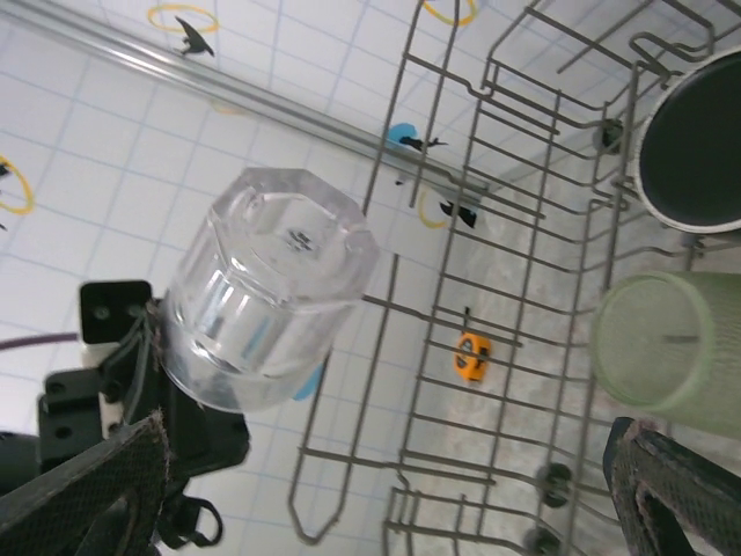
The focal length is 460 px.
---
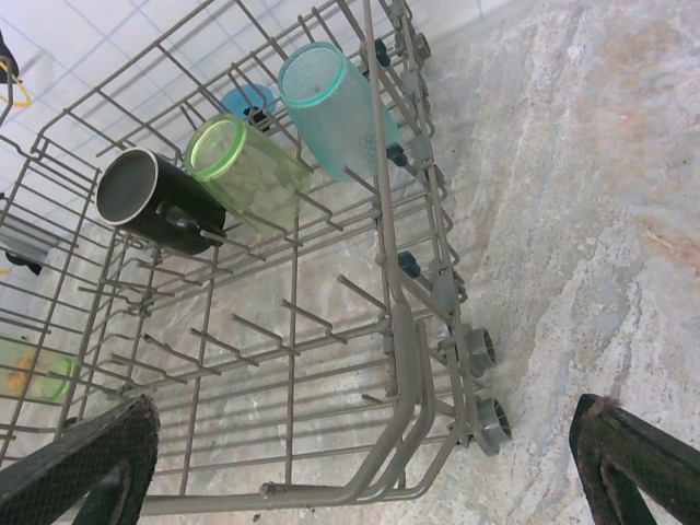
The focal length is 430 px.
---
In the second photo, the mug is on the left.
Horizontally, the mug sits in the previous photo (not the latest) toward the right.
